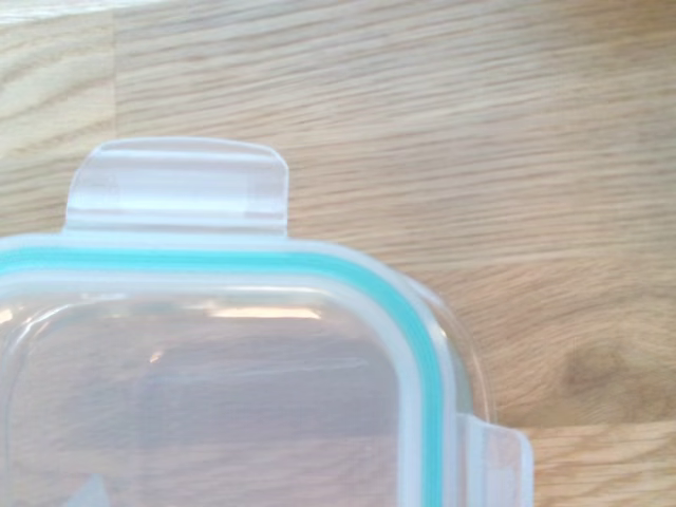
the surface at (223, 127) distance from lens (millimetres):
218
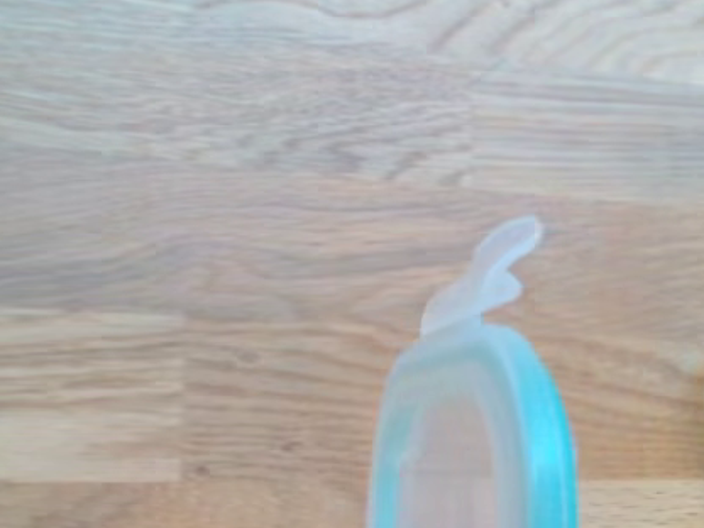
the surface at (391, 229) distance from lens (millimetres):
341
